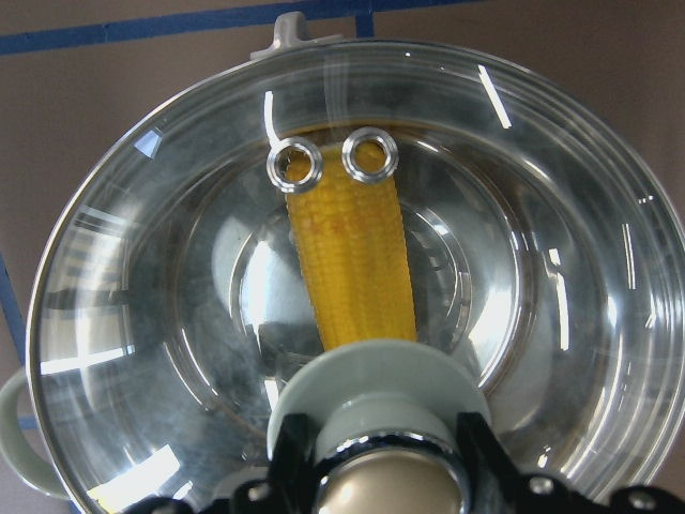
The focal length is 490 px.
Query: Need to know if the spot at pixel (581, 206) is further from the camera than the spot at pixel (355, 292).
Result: Nope
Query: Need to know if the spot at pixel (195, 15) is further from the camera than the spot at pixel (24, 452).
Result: Yep
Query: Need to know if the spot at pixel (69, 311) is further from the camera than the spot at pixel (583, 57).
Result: Nope
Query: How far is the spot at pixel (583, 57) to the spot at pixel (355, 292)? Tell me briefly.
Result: Around 7.8 inches.
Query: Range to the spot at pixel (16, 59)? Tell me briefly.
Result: Its depth is about 10.6 inches.
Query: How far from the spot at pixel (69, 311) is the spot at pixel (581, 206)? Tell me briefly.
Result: Around 7.5 inches.
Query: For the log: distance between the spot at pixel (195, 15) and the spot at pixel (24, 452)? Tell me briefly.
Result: Approximately 9.0 inches.
